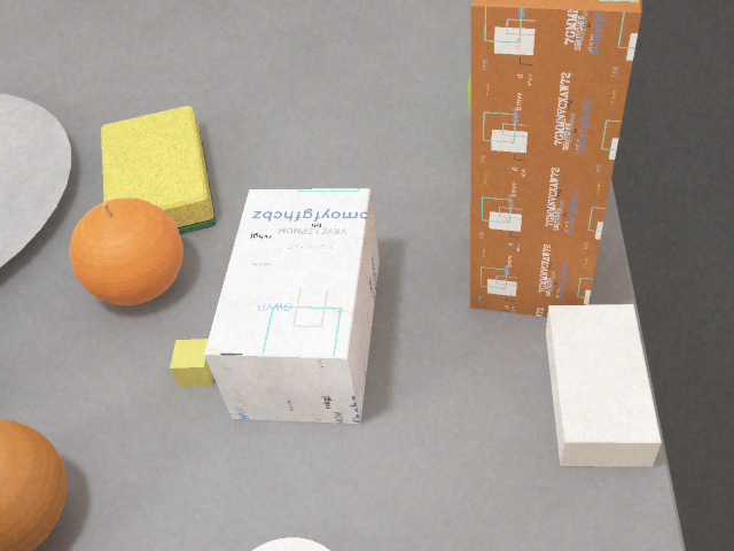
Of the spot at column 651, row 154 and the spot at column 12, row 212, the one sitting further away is the spot at column 651, row 154.
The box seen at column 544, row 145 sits 38.0 cm from the camera.
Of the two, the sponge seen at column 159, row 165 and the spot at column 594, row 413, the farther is the sponge seen at column 159, row 165.
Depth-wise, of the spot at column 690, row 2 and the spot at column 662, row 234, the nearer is the spot at column 662, row 234.
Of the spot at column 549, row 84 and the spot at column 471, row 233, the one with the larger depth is the spot at column 471, row 233.
